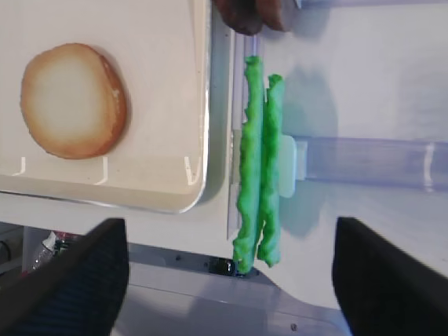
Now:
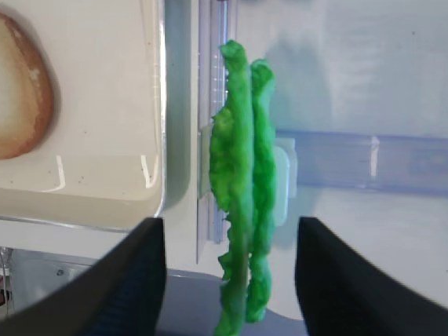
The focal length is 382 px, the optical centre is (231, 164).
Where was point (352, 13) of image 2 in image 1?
[350, 47]
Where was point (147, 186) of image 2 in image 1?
[190, 183]
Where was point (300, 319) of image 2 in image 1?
[313, 303]
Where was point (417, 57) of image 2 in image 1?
[402, 78]
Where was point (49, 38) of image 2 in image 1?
[128, 69]
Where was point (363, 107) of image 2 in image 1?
[361, 117]
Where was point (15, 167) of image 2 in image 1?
[92, 166]
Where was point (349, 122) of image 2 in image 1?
[350, 130]
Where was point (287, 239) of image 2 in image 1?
[302, 228]
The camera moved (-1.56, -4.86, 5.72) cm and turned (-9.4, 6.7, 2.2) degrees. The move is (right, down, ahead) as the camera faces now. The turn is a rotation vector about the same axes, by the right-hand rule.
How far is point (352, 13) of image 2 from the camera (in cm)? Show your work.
Same point in image 1: (350, 47)
Lens distortion: small
With the camera's turn undone = (350, 47) rotated by (9.4, -6.7, -2.2) degrees = (303, -25)
Disparity in x = 303 - 352 = -49 px
Pixels from centre = 303 - 231 = 72 px
Depth = (focal length * move right - pixels from centre * move ahead) / disparity = (382 * (-1.56) - 72 * 5.72) / (-49) = (-595.92 - 411.84) / (-49) = -1007.76 / (-49) = 20.6 cm
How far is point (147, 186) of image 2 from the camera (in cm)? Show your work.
Same point in image 1: (190, 183)
Lens distortion: small
With the camera's turn undone = (190, 183) rotated by (9.4, -6.7, -2.2) degrees = (143, 122)
Disparity in y = 122 - 186 = -64 px
Pixels from centre = 122 - 164 = -42 px
Depth = (focal length * move down - pixels from centre * move ahead) / disparity = (382 * (-4.86) - (-42) * 5.72) / (-64) = (-1856.52 - (-240.24)) / (-64) = -1616.28 / (-64) = 25.3 cm
